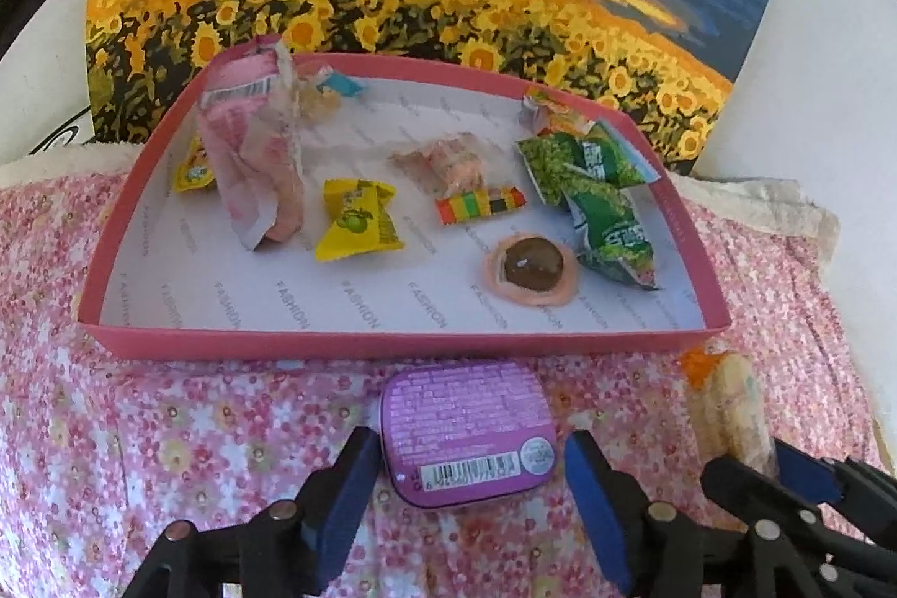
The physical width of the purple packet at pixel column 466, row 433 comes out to 5.7cm.
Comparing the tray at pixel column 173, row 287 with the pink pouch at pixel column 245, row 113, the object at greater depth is the tray.
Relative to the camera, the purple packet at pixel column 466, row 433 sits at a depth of 11.7cm.
